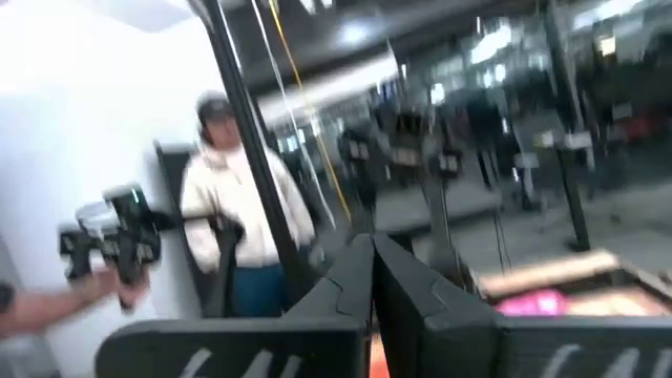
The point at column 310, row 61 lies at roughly 3889 millimetres from the camera.
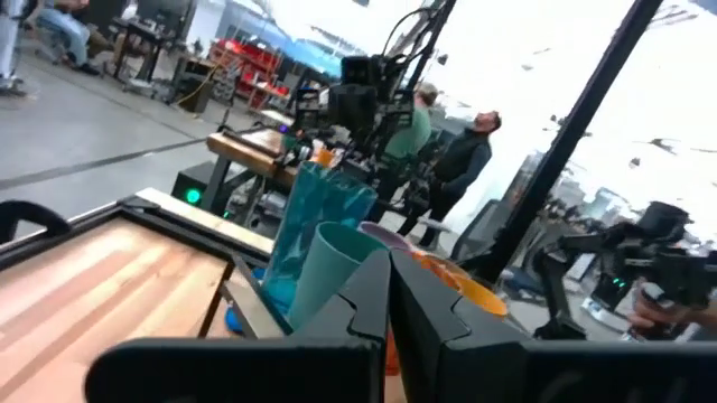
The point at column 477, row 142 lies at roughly 3383 millimetres from the camera.
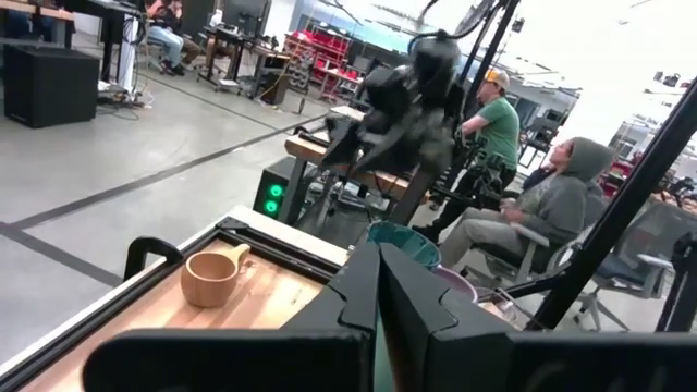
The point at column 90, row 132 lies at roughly 2988 millimetres from the camera.
